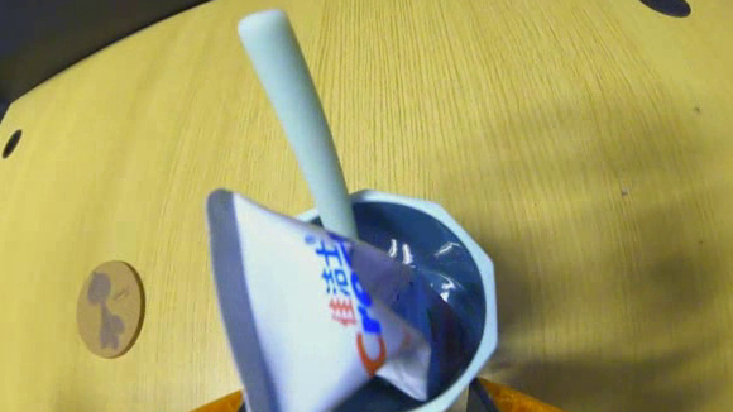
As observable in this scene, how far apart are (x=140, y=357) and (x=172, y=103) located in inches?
10.02

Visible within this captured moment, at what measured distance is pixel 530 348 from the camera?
0.584 feet

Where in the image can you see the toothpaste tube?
(295, 331)

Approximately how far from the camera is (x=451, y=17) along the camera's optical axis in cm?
28.9

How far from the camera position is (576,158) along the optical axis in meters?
0.213

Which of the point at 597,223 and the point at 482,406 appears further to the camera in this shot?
the point at 597,223

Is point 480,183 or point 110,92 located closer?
point 480,183

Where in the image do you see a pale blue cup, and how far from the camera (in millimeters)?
[479,293], 108 millimeters

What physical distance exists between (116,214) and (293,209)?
17.4cm

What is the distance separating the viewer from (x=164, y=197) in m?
0.289

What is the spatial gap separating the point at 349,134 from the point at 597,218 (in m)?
0.164

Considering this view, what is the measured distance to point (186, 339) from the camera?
9.14 inches

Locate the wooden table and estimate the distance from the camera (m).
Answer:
(624, 173), 0.200 m

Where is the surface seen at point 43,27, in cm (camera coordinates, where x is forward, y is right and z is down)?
(35.5, -42.4, -27.7)

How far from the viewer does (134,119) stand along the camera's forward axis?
1.149ft

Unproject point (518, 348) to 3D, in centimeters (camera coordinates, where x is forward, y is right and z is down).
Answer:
(18.0, 7.6, 7.9)

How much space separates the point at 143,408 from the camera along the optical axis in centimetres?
21.8

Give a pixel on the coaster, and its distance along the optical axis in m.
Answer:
(110, 309), 0.256 m

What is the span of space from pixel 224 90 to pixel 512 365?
31.7 centimetres

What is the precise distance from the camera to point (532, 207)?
0.209 m

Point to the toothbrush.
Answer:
[302,110]

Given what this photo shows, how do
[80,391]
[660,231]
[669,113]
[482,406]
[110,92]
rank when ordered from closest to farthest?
[482,406] → [660,231] → [669,113] → [80,391] → [110,92]
